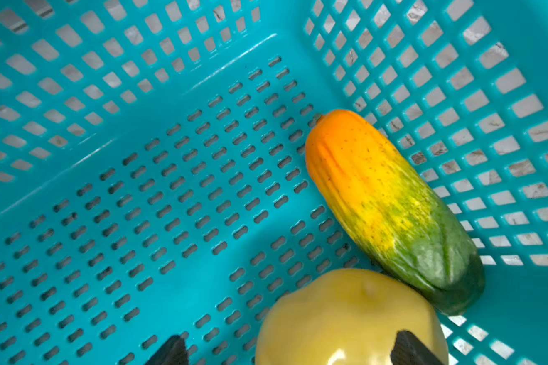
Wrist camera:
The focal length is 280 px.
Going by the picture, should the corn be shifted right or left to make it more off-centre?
Right.
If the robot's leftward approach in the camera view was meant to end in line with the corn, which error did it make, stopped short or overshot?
Overshot.
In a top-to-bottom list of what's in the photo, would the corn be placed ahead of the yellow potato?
Yes.
